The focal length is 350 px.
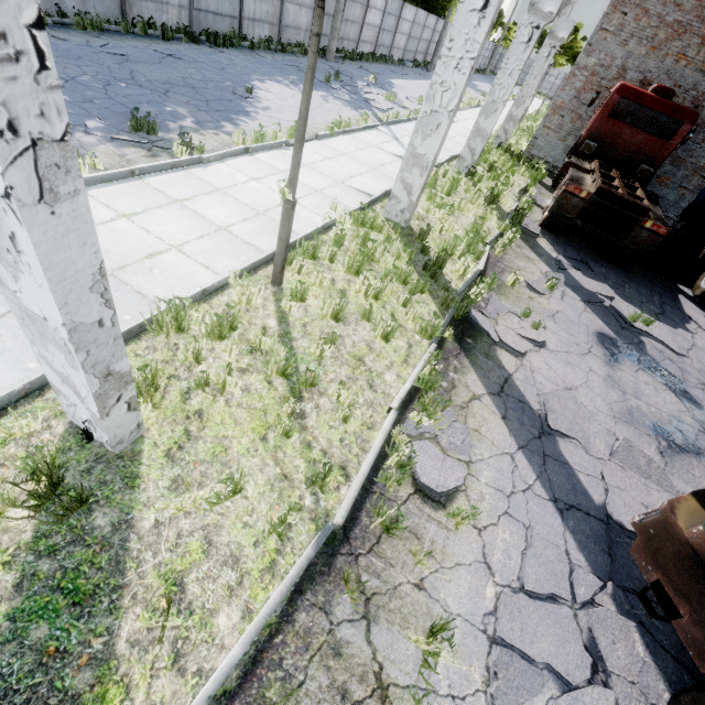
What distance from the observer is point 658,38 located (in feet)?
44.5

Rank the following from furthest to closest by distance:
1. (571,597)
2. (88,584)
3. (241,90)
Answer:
(241,90), (571,597), (88,584)

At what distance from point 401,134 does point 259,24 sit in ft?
36.2

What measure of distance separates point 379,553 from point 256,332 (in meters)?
2.89

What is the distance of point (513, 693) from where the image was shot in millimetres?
2699

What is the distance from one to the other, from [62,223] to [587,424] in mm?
6138

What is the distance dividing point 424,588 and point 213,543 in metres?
1.83

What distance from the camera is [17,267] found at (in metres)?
1.87

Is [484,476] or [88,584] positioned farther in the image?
[484,476]

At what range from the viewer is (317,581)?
2865mm

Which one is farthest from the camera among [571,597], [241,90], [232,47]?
[232,47]

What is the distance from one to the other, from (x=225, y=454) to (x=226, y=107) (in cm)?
1084

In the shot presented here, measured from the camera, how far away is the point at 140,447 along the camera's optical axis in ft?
10.4

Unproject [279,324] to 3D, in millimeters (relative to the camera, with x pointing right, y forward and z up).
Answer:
(-987, 4750, 379)

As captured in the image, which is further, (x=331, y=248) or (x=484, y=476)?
(x=331, y=248)

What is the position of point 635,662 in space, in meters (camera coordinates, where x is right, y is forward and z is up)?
(2.44, 3.04, -2.68)

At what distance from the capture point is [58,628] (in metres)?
2.29

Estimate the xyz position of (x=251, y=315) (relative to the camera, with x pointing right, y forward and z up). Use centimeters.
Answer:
(-135, 472, 49)

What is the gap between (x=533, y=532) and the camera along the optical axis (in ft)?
12.0

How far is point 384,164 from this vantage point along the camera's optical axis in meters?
10.7

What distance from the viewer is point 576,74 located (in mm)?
15109

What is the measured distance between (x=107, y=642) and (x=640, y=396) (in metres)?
7.60
